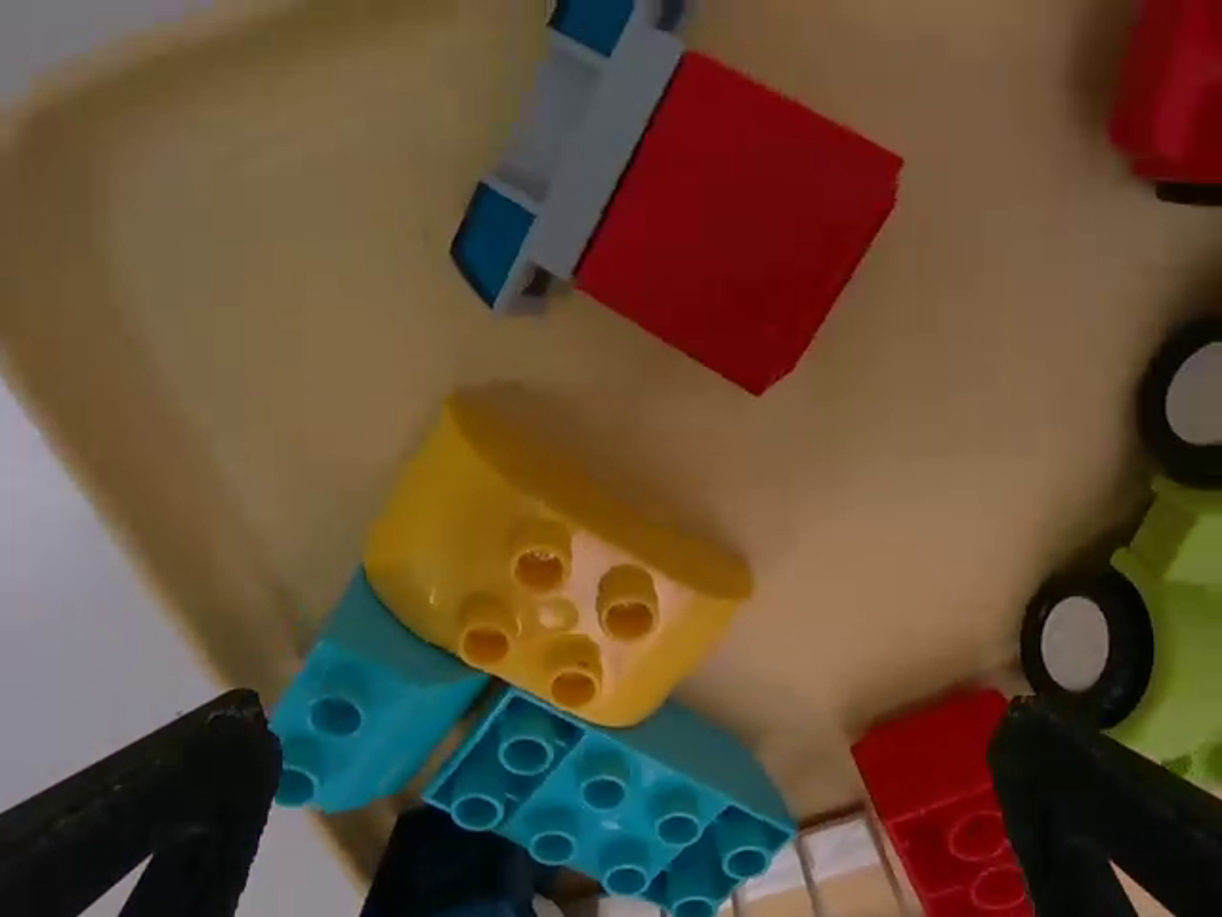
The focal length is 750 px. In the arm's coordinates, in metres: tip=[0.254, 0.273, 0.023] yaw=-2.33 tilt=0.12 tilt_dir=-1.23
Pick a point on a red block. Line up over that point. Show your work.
Red block: at (741, 220)
Where the gripper would land: (621, 618)
Offset right in the image: about 0.015 m
Offset up in the image: about 0.061 m
Image right, in the arm's axes = (cos(yaw), sin(yaw)) = (cos(-2.33), sin(-2.33)) = (-0.688, -0.725)
Image up, in the arm's axes = (-sin(yaw), cos(yaw)) = (0.725, -0.688)
Move = offset right * image right + offset up * image up = 0.015 * (-0.688, -0.725) + 0.061 * (0.725, -0.688) = (0.034, -0.053) m
Target = tip + move = (0.254, 0.273) + (0.034, -0.053) = (0.288, 0.220) m
Distance to move = sqrt(0.034^2 + (-0.053)^2) = 0.063 m
Lined up to begin with (within 0.02 m)? 0.063 >= 0.02, so no
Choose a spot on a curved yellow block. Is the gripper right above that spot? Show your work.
Curved yellow block: at (545, 585)
Where the gripper would land: (621, 618)
Offset right in the image: about -0.013 m
Offset up in the image: about 0.006 m
Image right, in the arm's axes = (cos(yaw), sin(yaw)) = (cos(-2.33), sin(-2.33)) = (-0.688, -0.725)
Image up, in the arm's axes = (-sin(yaw), cos(yaw)) = (0.725, -0.688)
Move = offset right * image right + offset up * image up = -0.013 * (-0.688, -0.725) + 0.006 * (0.725, -0.688) = (0.013, 0.005) m
Target = tip + move = (0.254, 0.273) + (0.013, 0.005) = (0.267, 0.278) m
Distance to move = sqrt(0.013^2 + 0.005^2) = 0.014 m
Lined up (within 0.02 m)? 0.014 < 0.02, so yes
